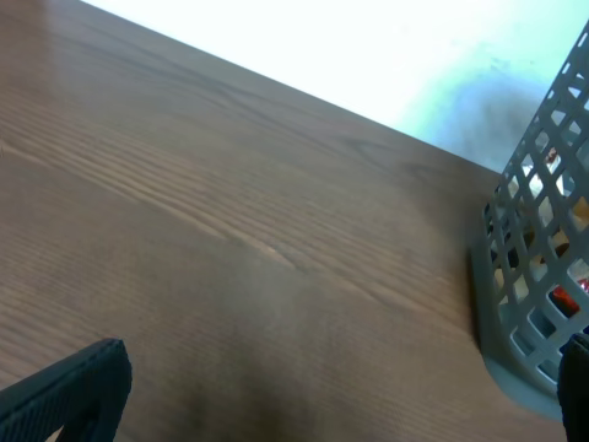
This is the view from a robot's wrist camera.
Relative to the camera, the point at (360, 205) sits at a depth of 422 mm.
Between the point at (226, 258) and the point at (333, 20), the one that lies farther from the camera is the point at (333, 20).
From where the picture was taken, the point at (4, 238) is about 275 mm away.
Measured in 3D, the distance from the point at (226, 258) to the point at (4, 238) is 148 mm.
Measured from the camera, the closer of the point at (160, 109) and the point at (540, 414) is the point at (540, 414).
The distance between the lens and the point at (236, 332) is 270 mm.
Measured in 3D, the distance from the point at (160, 109) to the point at (360, 205) is 244 mm.
